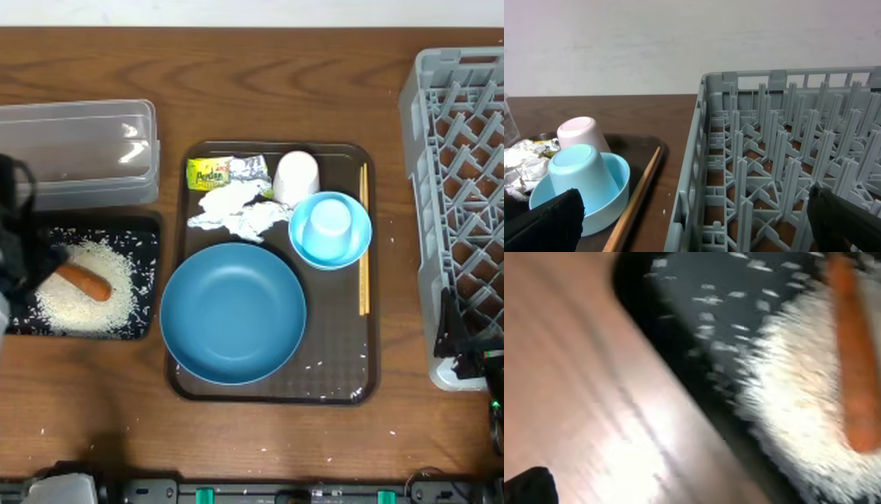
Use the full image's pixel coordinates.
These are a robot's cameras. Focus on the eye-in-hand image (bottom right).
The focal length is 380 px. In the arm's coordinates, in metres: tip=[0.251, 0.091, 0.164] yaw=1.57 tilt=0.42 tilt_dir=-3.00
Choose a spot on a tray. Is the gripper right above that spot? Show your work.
Tray: pixel (691, 271)
Going straight down, the gripper lands at: (742, 391)
Gap right in the picture ≈ -0.036 m
Gap up in the picture ≈ 0.083 m
Picture right, in the arm's axes = (cos(yaw), sin(yaw)) = (cos(1.57), sin(1.57)) = (0.001, 1.000)
Picture up, in the arm's axes = (-sin(yaw), cos(yaw)) = (-1.000, 0.001)
Move = gap right × picture right + gap up × picture up = -0.036 × (0.001, 1.000) + 0.083 × (-1.000, 0.001) = (-0.083, -0.036) m
Goal = tip + move = (0.251, 0.091) + (-0.083, -0.036) = (0.168, 0.055) m
Length of the move = √((-0.083)² + (-0.036)²) = 0.090 m
Lined up (within 0.02 m)? 0.090 ≥ 0.02, so no
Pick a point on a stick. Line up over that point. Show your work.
Stick: pixel (857, 363)
Going straight down, the gripper lands at: (742, 391)
Gap right in the picture ≈ 0.072 m
Gap up in the picture ≈ 0.021 m
Picture right, in the arm's axes = (cos(yaw), sin(yaw)) = (cos(1.57), sin(1.57)) = (0.001, 1.000)
Picture up, in the arm's axes = (-sin(yaw), cos(yaw)) = (-1.000, 0.001)
Move = gap right × picture right + gap up × picture up = 0.072 × (0.001, 1.000) + 0.021 × (-1.000, 0.001) = (-0.021, 0.072) m
Goal = tip + move = (0.251, 0.091) + (-0.021, 0.072) = (0.230, 0.163) m
Length of the move = √((-0.021)² + 0.072²) = 0.075 m
Lined up before the move (within 0.02 m)? 0.075 ≥ 0.02, so no
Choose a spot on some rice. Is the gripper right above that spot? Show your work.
Rice: pixel (820, 416)
Going straight down, the gripper lands at: (742, 391)
Gap right in the picture ≈ 0.054 m
Gap up in the picture ≈ -0.016 m
Picture right, in the arm's axes = (cos(yaw), sin(yaw)) = (cos(1.57), sin(1.57)) = (0.001, 1.000)
Picture up, in the arm's axes = (-sin(yaw), cos(yaw)) = (-1.000, 0.001)
Move = gap right × picture right + gap up × picture up = 0.054 × (0.001, 1.000) + (-0.016) × (-1.000, 0.001) = (0.016, 0.054) m
Goal = tip + move = (0.251, 0.091) + (0.016, 0.054) = (0.267, 0.145) m
Length of the move = √(0.016² + 0.054²) = 0.056 m
Lined up (within 0.02 m)? 0.056 ≥ 0.02, so no
